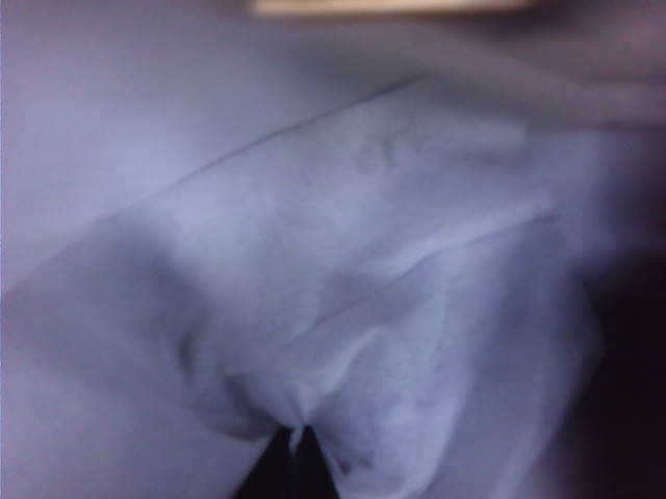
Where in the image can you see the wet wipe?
(385, 280)

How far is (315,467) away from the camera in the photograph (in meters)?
0.081

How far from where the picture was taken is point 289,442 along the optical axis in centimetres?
8.8
